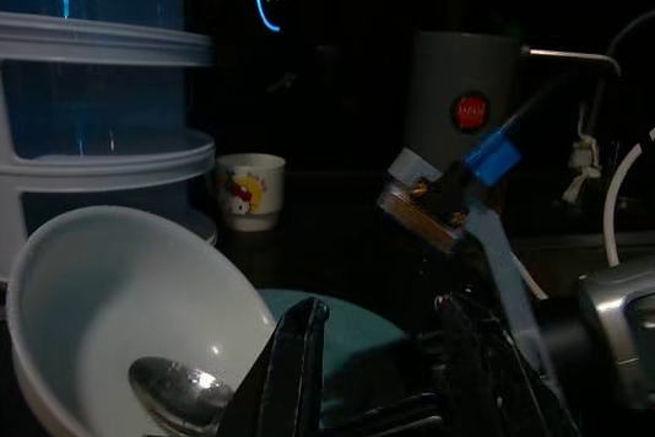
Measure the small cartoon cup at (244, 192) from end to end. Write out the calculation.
Actual span ≈ 7.7 cm
Endpoints: (217, 192), (282, 192)
Span in the image = 282 - 217 = 65 px
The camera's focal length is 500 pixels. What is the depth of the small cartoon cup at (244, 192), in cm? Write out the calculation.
Depth = focal length * actual span / span in the image = 500 * 7.7 / 65 = 59.2 cm
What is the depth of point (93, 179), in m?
0.40
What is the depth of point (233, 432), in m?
0.07
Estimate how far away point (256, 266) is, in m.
0.52
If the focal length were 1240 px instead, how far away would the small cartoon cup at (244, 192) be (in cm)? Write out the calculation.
Depth = focal length * actual span / span in the image = 1240 * 7.7 / 65 = 146.9 cm
